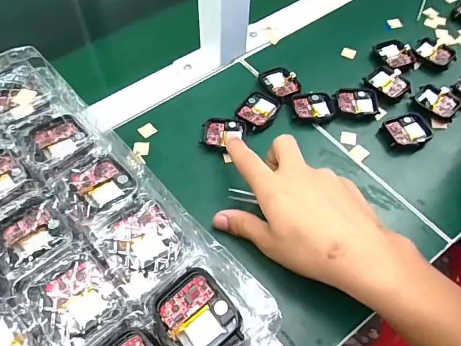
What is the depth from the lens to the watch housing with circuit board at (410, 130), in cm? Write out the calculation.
Opposite edges: (382, 128), (430, 128)
Actual span across the line of sight: about 5.0 cm
Span in the image = 430 - 382 = 48 px
Focal length: about 380 px
Distance = focal length * actual span / span in the image = 380 * 5.0 / 48 = 39.6 cm
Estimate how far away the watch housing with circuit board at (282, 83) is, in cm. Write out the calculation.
Opposite edges: (264, 89), (296, 75)
Actual span across the line of sight: about 3.9 cm
Span in the image = sqrt((296 - 264)^2 + (89 - 75)^2) = 35 px
Distance = focal length * actual span / span in the image = 380 * 3.9 / 35 = 42.3 cm
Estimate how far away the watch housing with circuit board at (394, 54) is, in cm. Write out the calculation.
Opposite edges: (374, 46), (415, 62)
Actual span across the line of sight: about 5.2 cm
Span in the image = sqrt((415 - 374)^2 + (62 - 46)^2) = 44 px
Distance = focal length * actual span / span in the image = 380 * 5.2 / 44 = 44.9 cm
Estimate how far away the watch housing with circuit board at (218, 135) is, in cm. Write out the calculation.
Opposite edges: (201, 135), (245, 135)
Actual span across the line of sight: about 4.5 cm
Span in the image = 245 - 201 = 44 px
Distance = focal length * actual span / span in the image = 380 * 4.5 / 44 = 38.9 cm
